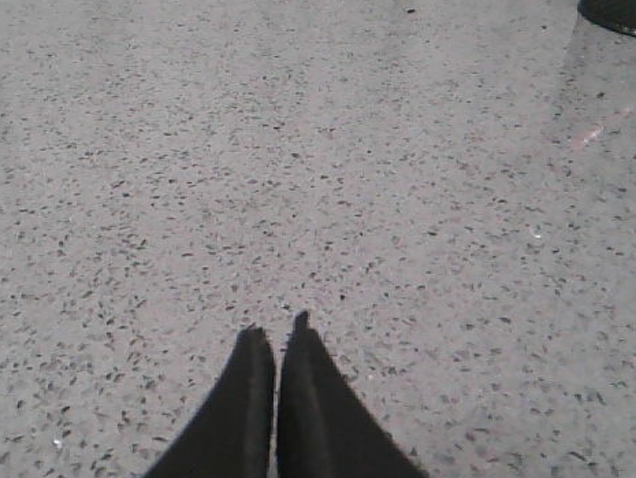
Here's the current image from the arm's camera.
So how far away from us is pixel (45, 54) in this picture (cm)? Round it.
32 cm
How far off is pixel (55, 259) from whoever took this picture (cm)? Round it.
20 cm
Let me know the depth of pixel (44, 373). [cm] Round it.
17 cm
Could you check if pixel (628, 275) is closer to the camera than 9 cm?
No
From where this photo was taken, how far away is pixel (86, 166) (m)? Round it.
0.24 m
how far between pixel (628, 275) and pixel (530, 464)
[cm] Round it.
8 cm
